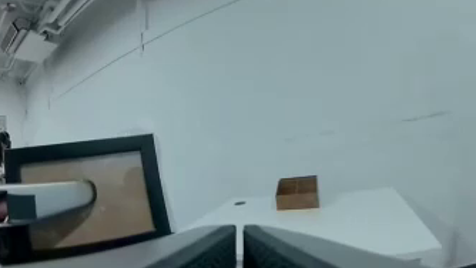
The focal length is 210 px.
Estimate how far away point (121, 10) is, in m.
2.24
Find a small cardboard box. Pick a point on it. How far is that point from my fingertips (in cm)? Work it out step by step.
Where the fingertips would meet: at (222, 219), depth: about 10.7 cm
Small cardboard box: at (295, 193), depth: about 98.8 cm
Forward = object depth - fingertip depth = 98.8 - 10.7 = 88.1 cm
Right of the fingertips: about 29.5 cm
Down from the fingertips: about 31.0 cm
Total distance = sqrt(forward^2 + right^2 + down^2) = sqrt(88.1^2 + 29.5^2 + 31.0^2) = 97.9 cm
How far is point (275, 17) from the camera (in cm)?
142.4
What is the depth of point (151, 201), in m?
0.21
